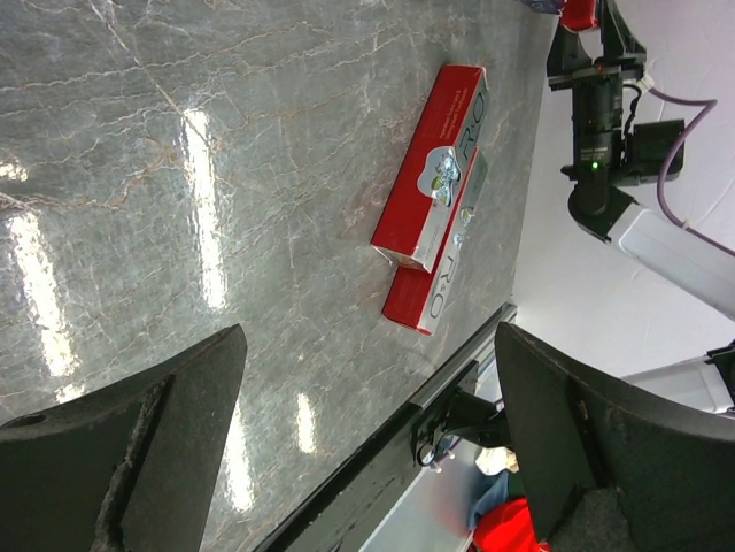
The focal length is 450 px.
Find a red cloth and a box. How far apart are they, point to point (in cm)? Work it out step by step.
Red cloth: pixel (503, 529), depth ~ 90.9 cm
Box: pixel (415, 221), depth ~ 38.0 cm
Difference in the image plane ~ 60.5 cm
Depth difference = 90.9 - 38.0 = 52.9 cm
Distance = sqrt(difference in the image plane**2 + depth difference**2) = sqrt(60.5**2 + 52.9**2) = 80.4 cm
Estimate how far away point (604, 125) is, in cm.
52.9
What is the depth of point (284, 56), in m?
0.27
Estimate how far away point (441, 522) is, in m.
0.79
